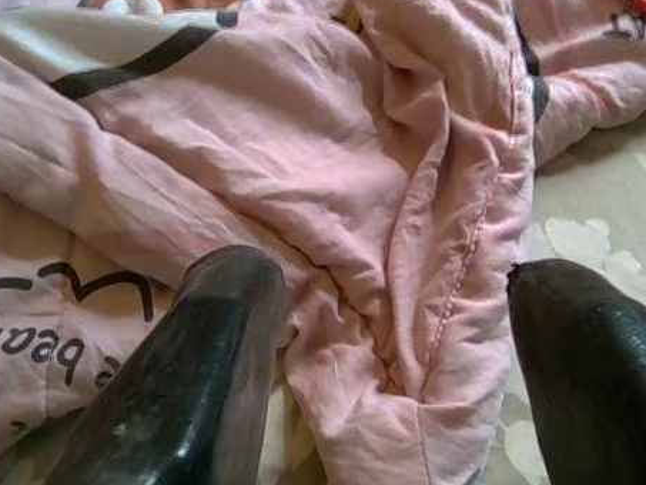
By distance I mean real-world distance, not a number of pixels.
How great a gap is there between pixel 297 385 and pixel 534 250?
0.488ft

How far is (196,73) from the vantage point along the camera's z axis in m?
0.26

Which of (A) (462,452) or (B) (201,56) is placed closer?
(A) (462,452)

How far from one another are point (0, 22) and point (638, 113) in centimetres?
34.5

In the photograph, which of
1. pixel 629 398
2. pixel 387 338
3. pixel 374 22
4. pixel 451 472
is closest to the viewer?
pixel 629 398

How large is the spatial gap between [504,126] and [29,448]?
25.6cm

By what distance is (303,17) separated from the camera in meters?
0.28

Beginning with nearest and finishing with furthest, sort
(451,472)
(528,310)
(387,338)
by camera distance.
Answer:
(528,310), (451,472), (387,338)

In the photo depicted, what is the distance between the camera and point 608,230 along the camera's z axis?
31.3 centimetres

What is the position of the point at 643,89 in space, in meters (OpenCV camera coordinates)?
(0.196, -0.094, 0.332)

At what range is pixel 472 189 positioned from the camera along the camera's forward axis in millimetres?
254

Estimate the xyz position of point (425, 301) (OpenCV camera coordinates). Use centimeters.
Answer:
(4.5, 2.6, 24.4)

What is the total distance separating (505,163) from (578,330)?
7.88 inches

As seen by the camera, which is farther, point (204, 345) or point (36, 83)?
point (36, 83)

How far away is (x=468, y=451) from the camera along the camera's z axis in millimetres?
223

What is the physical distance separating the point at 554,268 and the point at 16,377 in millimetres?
212

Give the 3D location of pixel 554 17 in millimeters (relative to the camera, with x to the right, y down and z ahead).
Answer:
(142, -138, 339)

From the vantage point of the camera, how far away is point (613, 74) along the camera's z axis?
1.075ft

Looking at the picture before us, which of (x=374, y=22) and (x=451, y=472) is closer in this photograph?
(x=451, y=472)

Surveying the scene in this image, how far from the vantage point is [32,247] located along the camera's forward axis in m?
0.24

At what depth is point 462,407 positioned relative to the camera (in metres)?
0.22

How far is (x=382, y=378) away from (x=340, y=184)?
0.289ft

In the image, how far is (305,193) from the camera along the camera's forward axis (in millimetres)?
248
